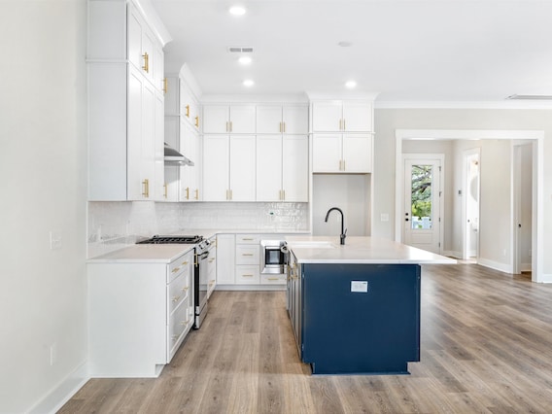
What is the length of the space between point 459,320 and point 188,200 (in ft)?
11.8

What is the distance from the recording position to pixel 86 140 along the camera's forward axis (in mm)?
2844

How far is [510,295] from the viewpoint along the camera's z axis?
543cm

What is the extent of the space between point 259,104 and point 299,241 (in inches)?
106

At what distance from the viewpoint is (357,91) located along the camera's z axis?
5664mm

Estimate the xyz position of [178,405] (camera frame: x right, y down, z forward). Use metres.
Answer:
(-0.61, 1.25, 2.49)

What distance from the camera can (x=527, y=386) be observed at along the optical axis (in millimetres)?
2764

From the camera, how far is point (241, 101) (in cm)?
594

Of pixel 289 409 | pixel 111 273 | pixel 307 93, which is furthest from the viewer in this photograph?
pixel 307 93

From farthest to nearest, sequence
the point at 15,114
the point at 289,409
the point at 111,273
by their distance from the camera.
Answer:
the point at 111,273, the point at 289,409, the point at 15,114

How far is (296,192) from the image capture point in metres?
6.00

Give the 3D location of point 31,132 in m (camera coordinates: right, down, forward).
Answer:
(-1.35, -0.41, 2.21)

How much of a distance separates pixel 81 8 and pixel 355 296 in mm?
2856

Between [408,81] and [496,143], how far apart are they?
3.60 meters

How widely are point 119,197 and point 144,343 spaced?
108cm

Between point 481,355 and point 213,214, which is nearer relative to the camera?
point 481,355

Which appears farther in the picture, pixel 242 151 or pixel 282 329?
pixel 242 151

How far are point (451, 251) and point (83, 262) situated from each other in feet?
28.1

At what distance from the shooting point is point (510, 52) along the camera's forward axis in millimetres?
4182

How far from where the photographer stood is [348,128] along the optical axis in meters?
5.79

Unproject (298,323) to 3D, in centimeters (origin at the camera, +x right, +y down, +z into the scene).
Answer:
(19, 95, 325)

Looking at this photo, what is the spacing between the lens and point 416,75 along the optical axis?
4912 mm

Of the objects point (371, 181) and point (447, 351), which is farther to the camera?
point (371, 181)
